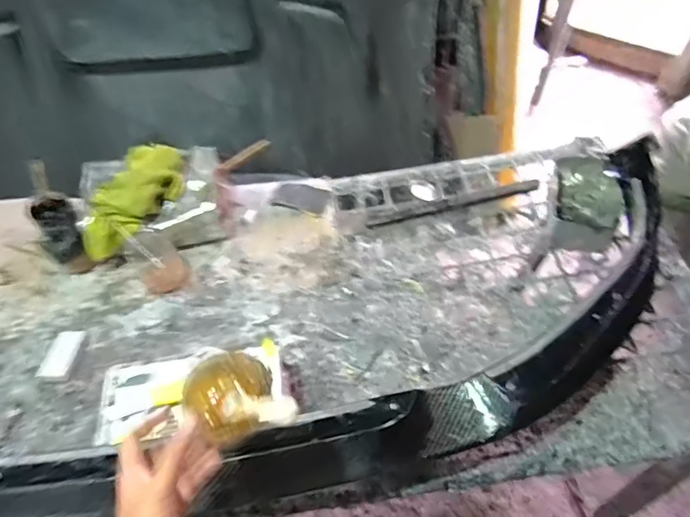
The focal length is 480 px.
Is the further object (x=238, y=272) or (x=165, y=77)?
(x=165, y=77)

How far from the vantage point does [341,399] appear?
2.437ft

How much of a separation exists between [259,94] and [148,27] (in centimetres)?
38.8

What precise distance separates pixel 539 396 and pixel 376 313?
29.8 cm

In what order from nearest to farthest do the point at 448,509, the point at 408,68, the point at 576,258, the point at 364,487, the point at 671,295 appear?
1. the point at 364,487
2. the point at 671,295
3. the point at 576,258
4. the point at 448,509
5. the point at 408,68

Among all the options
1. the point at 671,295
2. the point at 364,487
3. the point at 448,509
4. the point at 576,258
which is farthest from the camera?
the point at 448,509

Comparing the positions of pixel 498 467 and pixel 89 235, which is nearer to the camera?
pixel 498 467

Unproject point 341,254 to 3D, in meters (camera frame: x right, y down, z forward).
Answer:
(-0.007, -0.007, 0.931)

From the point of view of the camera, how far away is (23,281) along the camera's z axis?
3.071 feet

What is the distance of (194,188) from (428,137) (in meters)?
0.996

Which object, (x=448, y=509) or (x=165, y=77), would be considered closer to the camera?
(x=448, y=509)

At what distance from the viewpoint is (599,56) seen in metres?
2.453

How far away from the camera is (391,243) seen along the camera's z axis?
0.913 metres

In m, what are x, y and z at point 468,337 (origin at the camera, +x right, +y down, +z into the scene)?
(0.204, 0.131, 0.784)

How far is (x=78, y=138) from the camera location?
167.7 centimetres

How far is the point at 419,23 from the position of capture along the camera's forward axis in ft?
4.744

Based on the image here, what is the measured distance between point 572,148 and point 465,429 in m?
0.666

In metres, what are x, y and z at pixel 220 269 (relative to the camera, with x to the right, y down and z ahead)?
(-0.236, 0.021, 0.918)

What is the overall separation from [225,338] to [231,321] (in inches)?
1.35

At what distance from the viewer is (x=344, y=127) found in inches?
67.36

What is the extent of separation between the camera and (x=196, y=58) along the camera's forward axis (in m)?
1.602

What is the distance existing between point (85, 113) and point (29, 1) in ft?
1.126

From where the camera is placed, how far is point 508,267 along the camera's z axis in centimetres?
85.4
